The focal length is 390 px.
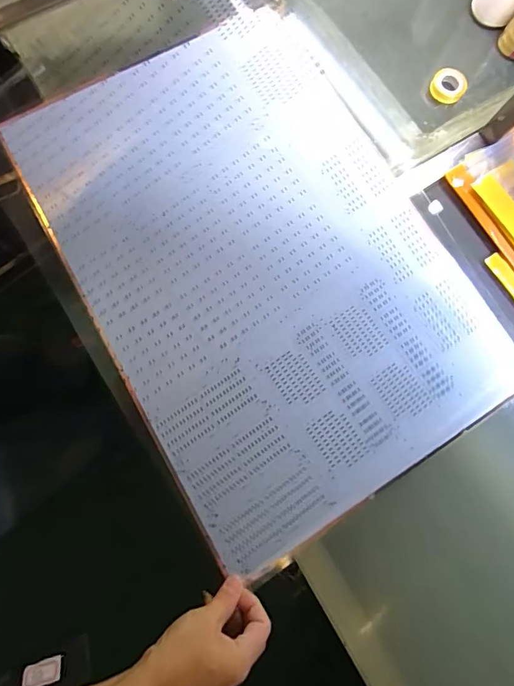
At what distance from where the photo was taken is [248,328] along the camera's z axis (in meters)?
0.465

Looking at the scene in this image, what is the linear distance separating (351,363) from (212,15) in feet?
1.365

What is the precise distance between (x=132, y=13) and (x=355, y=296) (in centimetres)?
40.6

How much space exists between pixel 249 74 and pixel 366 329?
32.0 cm

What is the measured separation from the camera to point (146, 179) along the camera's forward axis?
451mm

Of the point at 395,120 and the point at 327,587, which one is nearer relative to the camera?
the point at 327,587

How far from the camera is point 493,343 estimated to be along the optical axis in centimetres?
46.9

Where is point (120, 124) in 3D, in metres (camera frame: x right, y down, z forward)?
(-0.160, -0.258, 0.435)

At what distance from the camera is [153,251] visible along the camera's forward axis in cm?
46.4

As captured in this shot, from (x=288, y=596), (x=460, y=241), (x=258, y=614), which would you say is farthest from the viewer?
(x=288, y=596)

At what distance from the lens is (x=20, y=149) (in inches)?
17.98

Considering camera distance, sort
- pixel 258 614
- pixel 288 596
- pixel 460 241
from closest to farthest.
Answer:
pixel 258 614
pixel 460 241
pixel 288 596

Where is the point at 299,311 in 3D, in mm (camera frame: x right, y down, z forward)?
(51, -40, 467)

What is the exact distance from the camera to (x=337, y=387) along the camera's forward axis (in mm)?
464

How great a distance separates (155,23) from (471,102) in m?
0.430

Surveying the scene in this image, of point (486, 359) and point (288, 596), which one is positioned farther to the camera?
point (288, 596)

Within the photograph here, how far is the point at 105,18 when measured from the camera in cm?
40.8

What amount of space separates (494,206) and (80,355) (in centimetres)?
95.3

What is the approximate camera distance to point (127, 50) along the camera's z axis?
1.355ft

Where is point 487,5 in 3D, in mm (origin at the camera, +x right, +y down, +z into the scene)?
(326, -476, 488)

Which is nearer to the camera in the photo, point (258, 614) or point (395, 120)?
point (258, 614)

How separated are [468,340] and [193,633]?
406 mm

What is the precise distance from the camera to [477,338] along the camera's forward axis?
0.467m
